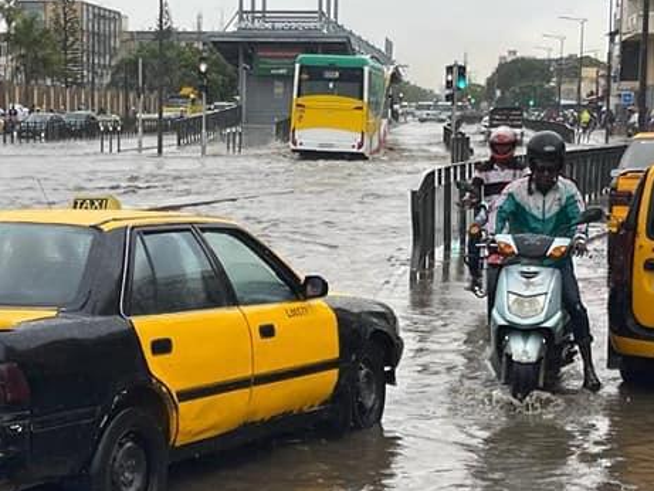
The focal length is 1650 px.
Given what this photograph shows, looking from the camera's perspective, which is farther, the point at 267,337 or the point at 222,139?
the point at 222,139

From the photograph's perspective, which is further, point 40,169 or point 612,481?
point 40,169

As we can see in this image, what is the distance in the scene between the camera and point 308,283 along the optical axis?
8853 mm

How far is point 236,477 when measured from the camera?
27.9 feet

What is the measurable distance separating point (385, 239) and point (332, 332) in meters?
14.7

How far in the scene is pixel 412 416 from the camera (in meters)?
10.4

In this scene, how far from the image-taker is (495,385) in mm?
11536

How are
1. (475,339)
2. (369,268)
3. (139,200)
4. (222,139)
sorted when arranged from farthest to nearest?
(222,139)
(139,200)
(369,268)
(475,339)

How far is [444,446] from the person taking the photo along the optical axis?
948 centimetres

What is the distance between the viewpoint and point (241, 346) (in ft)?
26.8

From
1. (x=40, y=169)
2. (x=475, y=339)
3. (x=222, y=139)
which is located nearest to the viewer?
(x=475, y=339)

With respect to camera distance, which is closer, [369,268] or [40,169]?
[369,268]

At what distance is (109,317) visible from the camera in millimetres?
7311

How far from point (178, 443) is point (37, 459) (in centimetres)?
115

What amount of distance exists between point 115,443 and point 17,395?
2.31ft

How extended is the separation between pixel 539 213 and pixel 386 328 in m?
1.77

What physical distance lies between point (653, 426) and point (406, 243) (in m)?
13.1

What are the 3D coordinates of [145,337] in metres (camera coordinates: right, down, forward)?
(-0.82, 0.41, 7.43)

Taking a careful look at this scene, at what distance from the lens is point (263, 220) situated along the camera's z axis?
26548 millimetres

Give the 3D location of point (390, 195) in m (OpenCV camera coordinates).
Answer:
(1.34, -1.06, 34.83)

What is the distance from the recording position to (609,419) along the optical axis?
10441mm

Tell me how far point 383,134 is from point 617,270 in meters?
50.1

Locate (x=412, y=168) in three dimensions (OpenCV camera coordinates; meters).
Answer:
(2.49, -2.26, 48.73)
